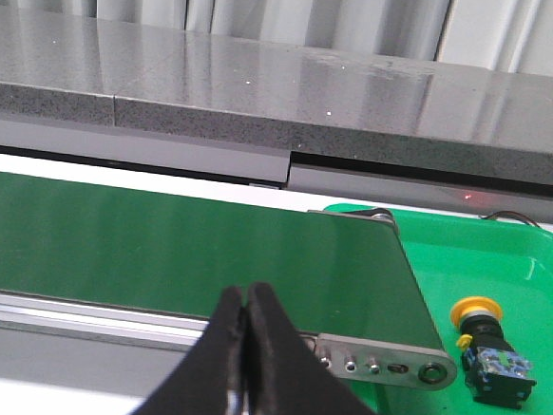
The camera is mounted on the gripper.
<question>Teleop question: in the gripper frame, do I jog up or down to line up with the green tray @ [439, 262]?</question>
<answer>It's down.</answer>
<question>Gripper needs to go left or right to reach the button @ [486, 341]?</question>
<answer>Right, as far as I can tell.</answer>
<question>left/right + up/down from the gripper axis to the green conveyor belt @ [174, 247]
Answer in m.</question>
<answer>You'd move 0.056 m left and 0.085 m down.</answer>
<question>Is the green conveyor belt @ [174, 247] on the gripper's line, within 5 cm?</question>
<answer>No</answer>
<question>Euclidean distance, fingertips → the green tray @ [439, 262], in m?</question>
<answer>0.422 m, roughly.</answer>
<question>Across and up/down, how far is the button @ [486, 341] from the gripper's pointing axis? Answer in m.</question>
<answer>Shift 0.169 m right and 0.149 m down.</answer>
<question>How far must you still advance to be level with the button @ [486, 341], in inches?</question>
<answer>Looks like 7.3 in.</answer>
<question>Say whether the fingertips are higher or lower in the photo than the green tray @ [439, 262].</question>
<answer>In the photo, the fingertips appear lower than the green tray @ [439, 262].</answer>
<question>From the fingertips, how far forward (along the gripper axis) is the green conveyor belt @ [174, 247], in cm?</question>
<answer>Roughly 20.7 cm ahead of the tips.</answer>
